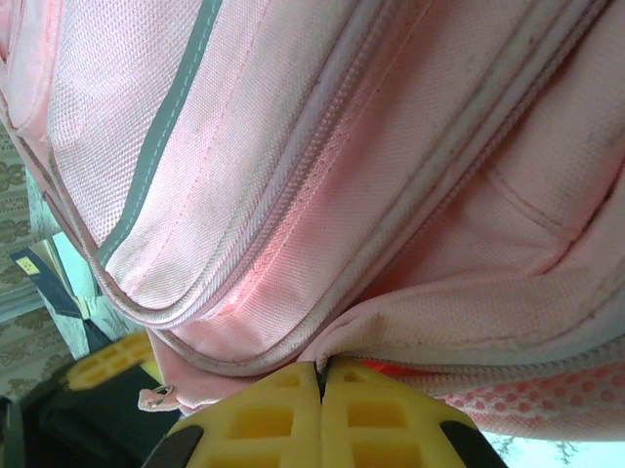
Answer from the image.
What's the depth to point (328,382) in metres? Leave out the unit.
Answer:
0.077
Which one is closer to the lens, point (165,421) or point (585,391), in this image?
Answer:
point (585,391)
please estimate depth for point (336,396)
I need it in metres. Leave out the unit.
Answer:
0.071
